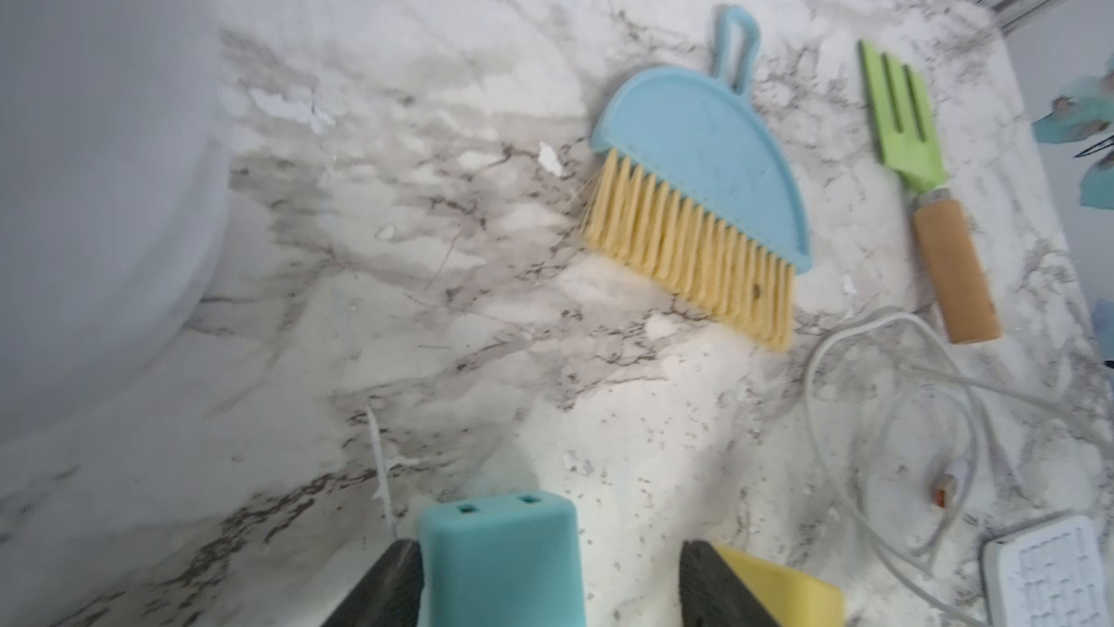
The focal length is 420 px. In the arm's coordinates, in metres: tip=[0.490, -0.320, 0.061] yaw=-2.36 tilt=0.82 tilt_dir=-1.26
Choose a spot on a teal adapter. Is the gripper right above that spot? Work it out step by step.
Teal adapter: at (500, 580)
Going straight down, the gripper lands at: (534, 548)
Offset right in the image ≈ -0.008 m
Offset up in the image ≈ -0.006 m
Image right, in the arm's axes = (cos(yaw), sin(yaw)) = (cos(-2.36), sin(-2.36)) = (-0.710, -0.704)
Image up, in the arm's axes = (-sin(yaw), cos(yaw)) = (0.704, -0.710)
Move = offset right × image right + offset up × image up = -0.008 × (-0.710, -0.704) + (-0.006) × (0.704, -0.710) = (0.001, 0.010) m
New position = tip + move = (0.490, -0.320) + (0.001, 0.010) = (0.491, -0.310) m
Distance to move = √(0.001² + 0.010²) = 0.010 m
Lined up (within 0.02 m)? 0.010 < 0.02, so yes
